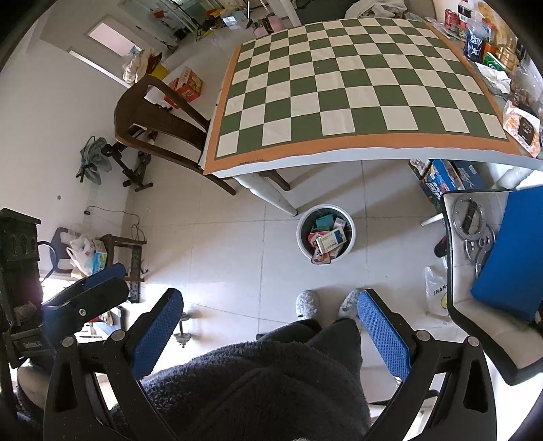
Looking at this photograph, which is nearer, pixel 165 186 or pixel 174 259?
pixel 174 259

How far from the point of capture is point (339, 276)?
1.03 meters

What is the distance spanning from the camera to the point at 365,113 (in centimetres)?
38.4

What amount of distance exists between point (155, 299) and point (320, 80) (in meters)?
1.91

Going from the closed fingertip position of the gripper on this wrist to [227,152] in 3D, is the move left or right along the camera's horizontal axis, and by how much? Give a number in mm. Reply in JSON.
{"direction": "left", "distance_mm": 112}

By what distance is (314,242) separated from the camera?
0.88 m

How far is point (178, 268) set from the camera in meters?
1.50

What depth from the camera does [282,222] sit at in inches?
47.80

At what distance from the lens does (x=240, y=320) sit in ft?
3.98

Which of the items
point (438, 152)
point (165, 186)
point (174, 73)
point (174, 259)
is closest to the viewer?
point (438, 152)

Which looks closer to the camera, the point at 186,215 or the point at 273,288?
the point at 273,288

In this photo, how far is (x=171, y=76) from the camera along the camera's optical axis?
2422 mm

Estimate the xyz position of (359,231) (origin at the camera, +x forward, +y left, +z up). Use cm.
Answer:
(102.4, -46.9, -0.2)

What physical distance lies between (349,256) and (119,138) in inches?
47.54

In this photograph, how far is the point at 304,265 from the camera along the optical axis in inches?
43.95

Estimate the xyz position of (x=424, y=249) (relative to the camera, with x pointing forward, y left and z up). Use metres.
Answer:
(0.857, -0.798, -0.095)

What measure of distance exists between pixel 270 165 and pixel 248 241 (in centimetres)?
83.2

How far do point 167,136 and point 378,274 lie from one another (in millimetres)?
2359

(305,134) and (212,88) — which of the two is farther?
(212,88)

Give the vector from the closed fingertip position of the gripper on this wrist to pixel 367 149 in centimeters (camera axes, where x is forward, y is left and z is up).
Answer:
(25.0, -20.4, 20.7)

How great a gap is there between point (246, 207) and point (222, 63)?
2.02m

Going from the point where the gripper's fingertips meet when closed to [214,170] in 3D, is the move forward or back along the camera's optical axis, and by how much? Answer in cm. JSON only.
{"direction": "forward", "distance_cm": 39.9}

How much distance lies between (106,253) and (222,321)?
1126 millimetres

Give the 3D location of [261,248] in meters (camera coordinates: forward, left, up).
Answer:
(1.239, 0.045, -0.103)

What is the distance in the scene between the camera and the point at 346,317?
0.89 m

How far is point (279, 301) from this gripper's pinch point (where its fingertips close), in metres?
1.07

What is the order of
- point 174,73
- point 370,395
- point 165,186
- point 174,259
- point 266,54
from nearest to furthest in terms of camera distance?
1. point 266,54
2. point 370,395
3. point 174,259
4. point 165,186
5. point 174,73
